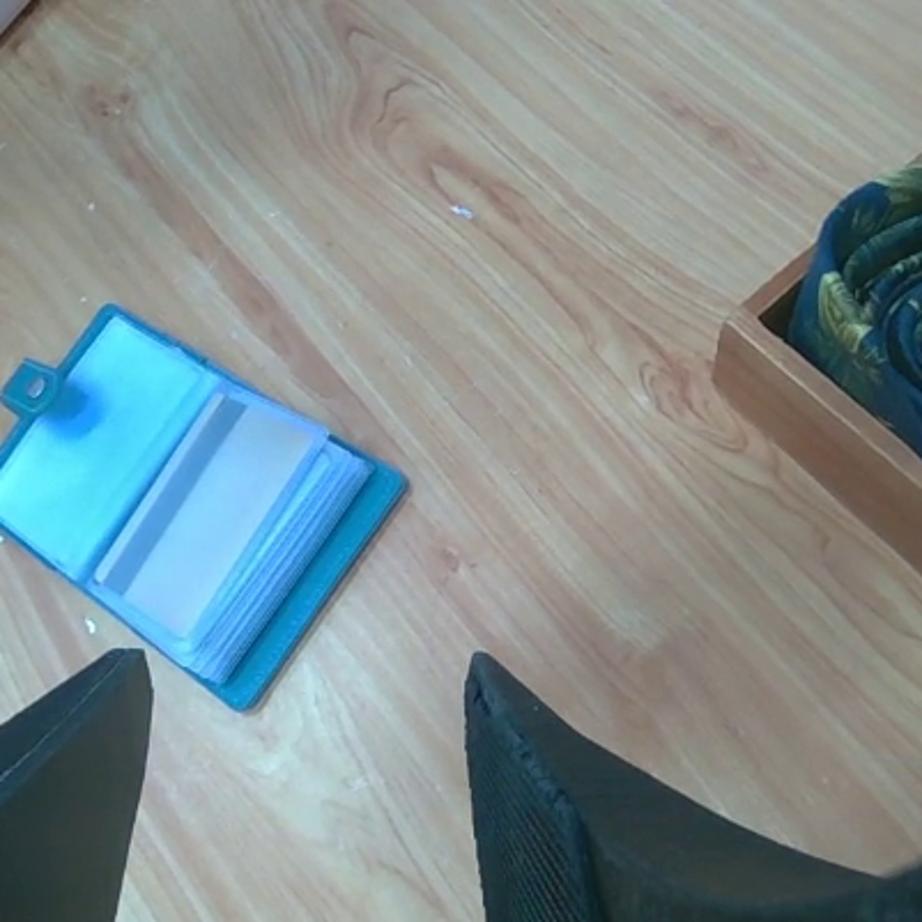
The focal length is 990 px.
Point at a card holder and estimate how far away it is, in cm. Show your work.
Location: (240, 495)
Edge pixels: (94, 596), (244, 384)
Size in pixels = sqrt((244 - 94)^2 + (596 - 384)^2) = 260 px
Real size ≈ 9.8 cm
Distance from the camera = focal length * real size / size in pixels = 990 * 9.8 / 260 = 37.3 cm
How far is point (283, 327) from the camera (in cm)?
39.9
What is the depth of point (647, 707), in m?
0.321
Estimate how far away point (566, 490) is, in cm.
34.9
